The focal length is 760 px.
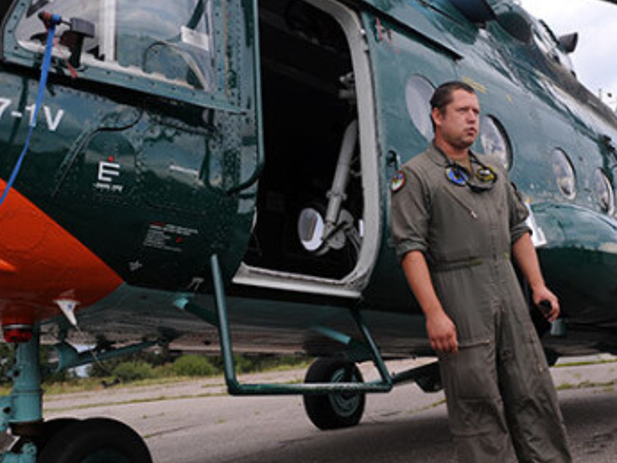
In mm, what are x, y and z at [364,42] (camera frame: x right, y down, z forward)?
(296, -988, 3886)

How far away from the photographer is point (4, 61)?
2559mm

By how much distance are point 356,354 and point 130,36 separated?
239 cm

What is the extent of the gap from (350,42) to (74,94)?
1.71 metres

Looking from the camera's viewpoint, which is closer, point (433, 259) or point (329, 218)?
point (433, 259)

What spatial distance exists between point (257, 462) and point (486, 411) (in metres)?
2.76

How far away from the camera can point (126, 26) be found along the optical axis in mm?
2879

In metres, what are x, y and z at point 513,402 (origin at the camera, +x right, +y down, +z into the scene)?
(0.79, 0.66, 2.88)

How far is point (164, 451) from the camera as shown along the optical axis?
21.3 feet

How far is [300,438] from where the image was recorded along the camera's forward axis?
652 centimetres

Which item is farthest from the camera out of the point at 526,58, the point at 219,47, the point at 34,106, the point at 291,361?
the point at 291,361

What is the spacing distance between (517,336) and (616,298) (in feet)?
6.58

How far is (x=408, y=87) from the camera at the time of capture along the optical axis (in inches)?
160

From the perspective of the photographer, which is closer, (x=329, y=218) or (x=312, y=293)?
(x=312, y=293)

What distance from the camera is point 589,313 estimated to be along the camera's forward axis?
461 centimetres

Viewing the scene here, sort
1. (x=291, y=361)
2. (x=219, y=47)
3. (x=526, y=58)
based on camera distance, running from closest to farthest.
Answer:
(x=219, y=47) → (x=526, y=58) → (x=291, y=361)

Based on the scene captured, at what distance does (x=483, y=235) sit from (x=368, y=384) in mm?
775

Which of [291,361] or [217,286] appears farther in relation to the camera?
[291,361]

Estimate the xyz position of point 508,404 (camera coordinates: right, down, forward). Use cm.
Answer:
(77, 67, 289)

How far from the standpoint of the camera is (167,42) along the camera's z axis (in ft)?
9.74

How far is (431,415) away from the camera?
7.69m

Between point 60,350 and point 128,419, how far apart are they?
7.25m

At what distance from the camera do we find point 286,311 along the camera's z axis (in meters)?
3.53
